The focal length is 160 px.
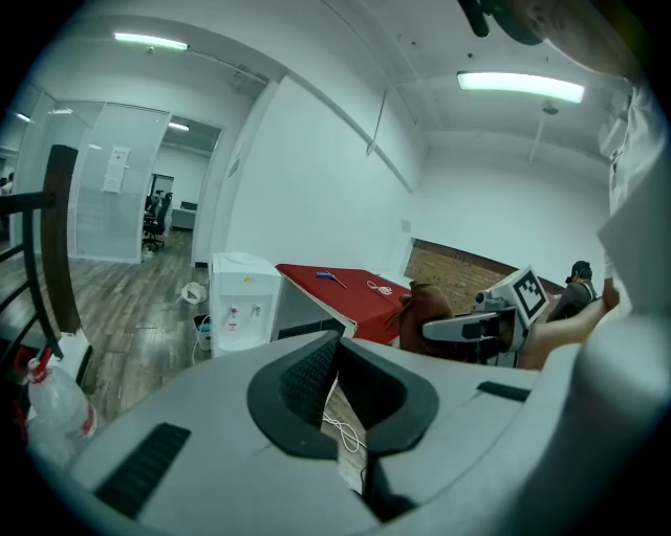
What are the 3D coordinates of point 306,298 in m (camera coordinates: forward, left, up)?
(1.491, 0.281, -0.333)

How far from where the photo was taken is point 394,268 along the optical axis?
2.522 meters

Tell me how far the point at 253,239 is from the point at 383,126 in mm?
1773

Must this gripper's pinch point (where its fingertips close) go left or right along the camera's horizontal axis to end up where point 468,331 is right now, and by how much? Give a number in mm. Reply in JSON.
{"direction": "right", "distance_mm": 155}

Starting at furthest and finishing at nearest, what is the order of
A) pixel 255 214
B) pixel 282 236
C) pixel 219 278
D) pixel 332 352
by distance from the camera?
pixel 282 236, pixel 255 214, pixel 219 278, pixel 332 352

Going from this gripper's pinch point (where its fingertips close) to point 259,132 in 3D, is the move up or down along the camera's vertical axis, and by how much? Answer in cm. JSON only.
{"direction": "up", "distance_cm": 89.0}

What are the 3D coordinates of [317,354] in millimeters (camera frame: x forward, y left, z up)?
(84, 11, -52)

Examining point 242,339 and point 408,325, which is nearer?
point 408,325

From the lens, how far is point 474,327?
150mm

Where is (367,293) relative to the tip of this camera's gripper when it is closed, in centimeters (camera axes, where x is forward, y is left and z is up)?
(97.6, -21.4, -15.2)

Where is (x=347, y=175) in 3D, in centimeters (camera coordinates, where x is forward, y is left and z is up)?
(136.0, -10.9, 83.4)

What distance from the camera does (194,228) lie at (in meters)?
1.991

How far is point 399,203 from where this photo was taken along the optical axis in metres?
2.157

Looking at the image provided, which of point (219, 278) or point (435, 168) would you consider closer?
point (219, 278)

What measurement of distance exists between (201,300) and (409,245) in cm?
304.9

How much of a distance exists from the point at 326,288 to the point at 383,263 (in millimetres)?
1557

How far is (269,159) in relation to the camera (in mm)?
885

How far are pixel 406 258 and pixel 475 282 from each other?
45.38 inches

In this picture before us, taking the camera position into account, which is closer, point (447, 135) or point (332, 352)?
point (332, 352)

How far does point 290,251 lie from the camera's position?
1226 mm

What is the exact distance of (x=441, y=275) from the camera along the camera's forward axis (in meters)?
2.210

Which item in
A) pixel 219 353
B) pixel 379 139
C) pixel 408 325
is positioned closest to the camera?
pixel 408 325

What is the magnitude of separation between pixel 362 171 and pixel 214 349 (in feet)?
6.007

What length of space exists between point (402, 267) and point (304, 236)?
1.936 m

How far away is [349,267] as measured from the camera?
5.887 feet

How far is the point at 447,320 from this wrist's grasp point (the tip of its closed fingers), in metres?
0.148

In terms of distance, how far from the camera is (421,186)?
233.2 cm
